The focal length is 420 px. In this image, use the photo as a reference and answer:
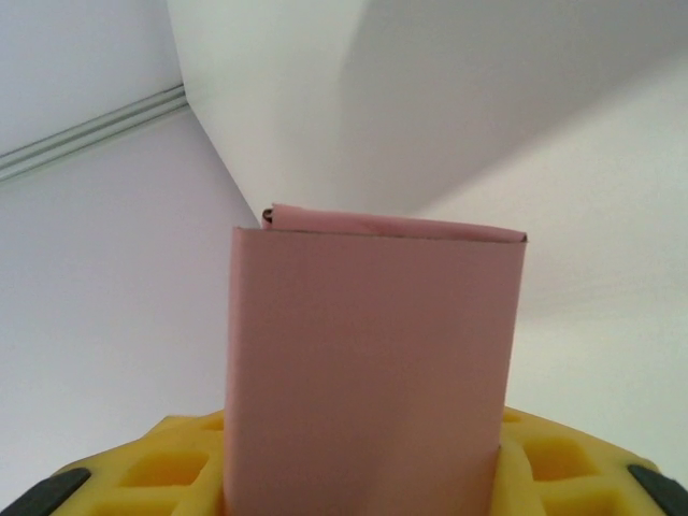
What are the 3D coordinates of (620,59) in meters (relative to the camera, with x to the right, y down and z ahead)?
(0.078, -0.057, 0.119)

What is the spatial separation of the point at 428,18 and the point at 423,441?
17.0 centimetres

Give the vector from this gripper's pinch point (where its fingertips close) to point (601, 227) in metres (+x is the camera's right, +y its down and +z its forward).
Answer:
(0.093, -0.047, 0.059)

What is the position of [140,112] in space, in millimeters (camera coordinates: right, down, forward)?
(-380, -268, 768)

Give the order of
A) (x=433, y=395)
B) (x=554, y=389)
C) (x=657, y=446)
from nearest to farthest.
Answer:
(x=433, y=395) → (x=657, y=446) → (x=554, y=389)

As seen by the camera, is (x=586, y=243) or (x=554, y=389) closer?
(x=586, y=243)

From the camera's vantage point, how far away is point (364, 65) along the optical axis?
0.752 feet

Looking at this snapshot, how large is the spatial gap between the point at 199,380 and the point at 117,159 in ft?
1.410

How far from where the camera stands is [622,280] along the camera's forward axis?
156 millimetres

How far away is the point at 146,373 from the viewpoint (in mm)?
730

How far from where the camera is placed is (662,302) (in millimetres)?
146

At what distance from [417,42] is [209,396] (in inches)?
28.24

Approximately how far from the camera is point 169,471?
6.9cm

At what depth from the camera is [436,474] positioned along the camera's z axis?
0.204ft

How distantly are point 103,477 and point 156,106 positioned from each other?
33.33 inches

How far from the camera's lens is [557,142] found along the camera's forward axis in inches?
5.93

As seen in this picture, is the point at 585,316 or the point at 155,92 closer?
the point at 585,316

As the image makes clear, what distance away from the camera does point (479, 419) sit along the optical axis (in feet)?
0.204

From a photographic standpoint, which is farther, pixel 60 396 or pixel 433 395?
pixel 60 396

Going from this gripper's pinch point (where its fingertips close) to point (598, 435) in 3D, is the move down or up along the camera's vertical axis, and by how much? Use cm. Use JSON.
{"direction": "down", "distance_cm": 5.8}

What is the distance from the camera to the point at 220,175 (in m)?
0.809

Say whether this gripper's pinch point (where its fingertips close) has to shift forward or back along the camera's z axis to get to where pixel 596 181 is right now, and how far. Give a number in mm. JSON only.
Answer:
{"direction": "forward", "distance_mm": 52}

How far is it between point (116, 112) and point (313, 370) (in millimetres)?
848

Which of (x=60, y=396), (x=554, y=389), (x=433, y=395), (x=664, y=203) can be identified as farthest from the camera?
(x=60, y=396)

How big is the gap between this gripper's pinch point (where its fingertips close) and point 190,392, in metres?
0.736

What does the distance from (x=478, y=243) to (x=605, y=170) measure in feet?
0.363

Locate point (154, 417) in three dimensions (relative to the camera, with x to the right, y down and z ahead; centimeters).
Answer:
(-33.3, 27.8, 72.3)
